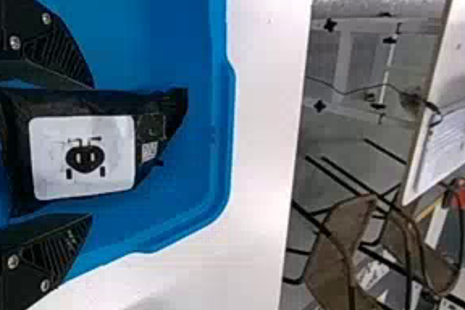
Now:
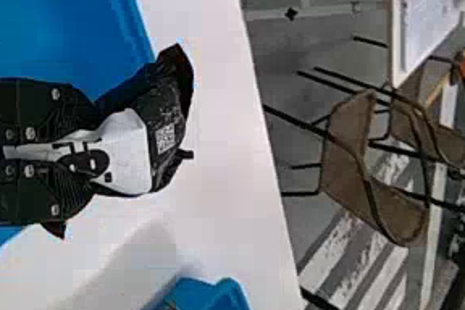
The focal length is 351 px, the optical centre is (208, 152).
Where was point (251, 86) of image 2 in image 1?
[287, 178]
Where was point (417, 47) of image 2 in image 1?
[431, 172]
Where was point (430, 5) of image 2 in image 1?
[451, 138]
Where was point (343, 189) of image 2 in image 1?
[324, 285]
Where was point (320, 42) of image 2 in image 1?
[334, 135]
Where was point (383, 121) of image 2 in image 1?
[376, 228]
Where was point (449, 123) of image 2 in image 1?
[433, 244]
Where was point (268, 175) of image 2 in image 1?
[276, 267]
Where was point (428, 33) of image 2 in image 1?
[444, 161]
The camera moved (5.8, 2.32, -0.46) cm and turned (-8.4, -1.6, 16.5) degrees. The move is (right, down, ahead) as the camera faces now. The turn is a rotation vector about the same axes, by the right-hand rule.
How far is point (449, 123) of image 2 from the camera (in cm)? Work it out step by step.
Same point in image 1: (433, 244)
Lens distortion: small
With the camera's turn undone = (433, 244) rotated by (8.4, 1.6, -16.5) degrees = (453, 124)
Parallax in x = 453 − 449 = 4 px, too small to triangulate
Depth ≈ 454.0 cm
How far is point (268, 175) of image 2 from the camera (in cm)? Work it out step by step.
Same point in image 1: (276, 267)
Lens distortion: small
With the camera's turn undone = (276, 267) rotated by (8.4, 1.6, -16.5) degrees = (306, 189)
Parallax in x = 306 − 268 = 38 px
Pixels from centre = 306 − 208 = 98 px
Depth = (focal length × move right − pixels from centre × move ahead) ÷ parallax = (351 × 5.8 − 98 × (-0.46)) ÷ 38 = (2035.8 − (-45.08)) ÷ 38 = 2080.88 ÷ 38 = 54.8 cm
